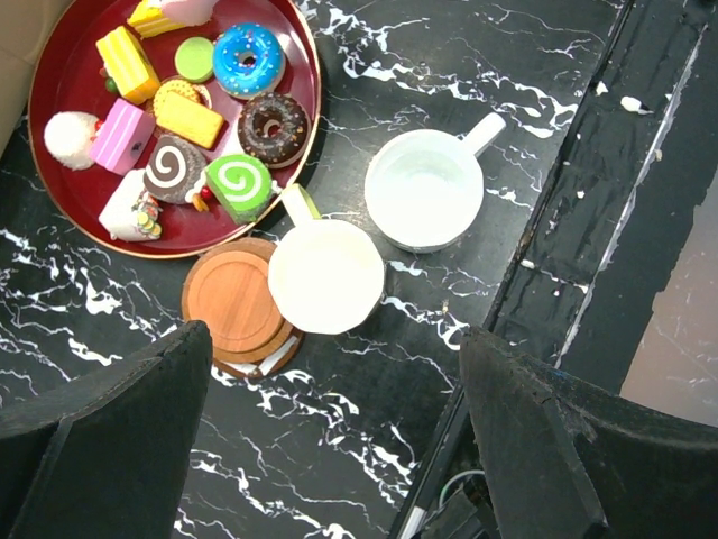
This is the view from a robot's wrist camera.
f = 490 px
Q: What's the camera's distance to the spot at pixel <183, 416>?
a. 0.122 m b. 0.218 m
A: a
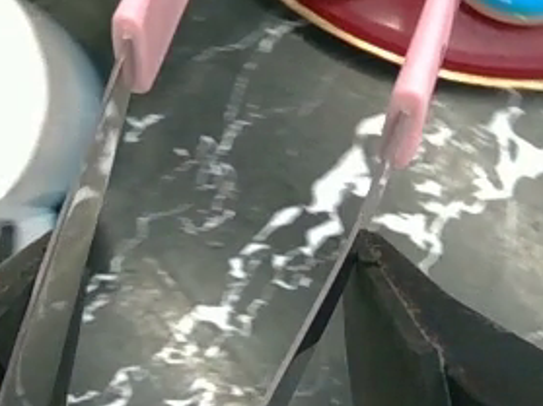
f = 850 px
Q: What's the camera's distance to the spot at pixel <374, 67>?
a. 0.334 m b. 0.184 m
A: a
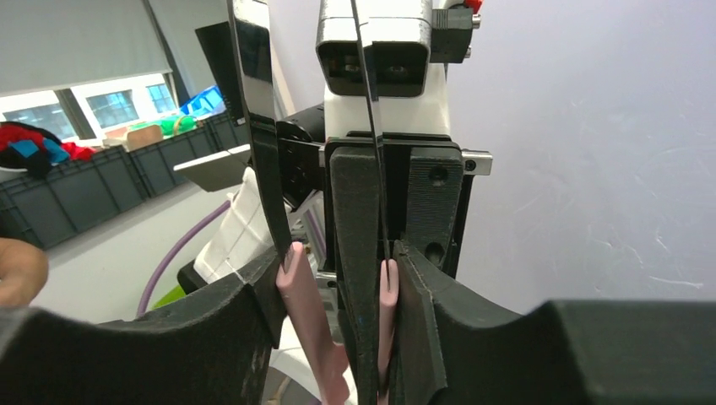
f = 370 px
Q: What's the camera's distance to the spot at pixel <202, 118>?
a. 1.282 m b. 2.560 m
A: b
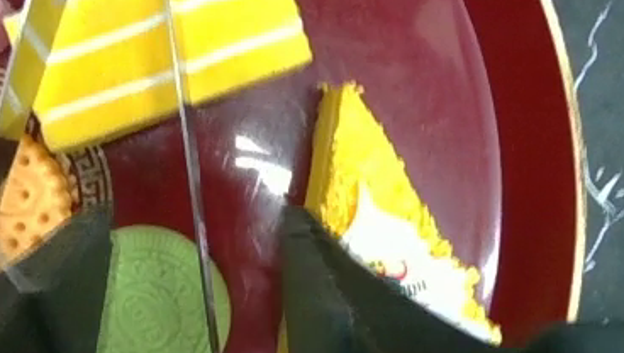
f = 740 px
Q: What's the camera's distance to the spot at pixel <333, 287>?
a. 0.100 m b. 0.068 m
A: a
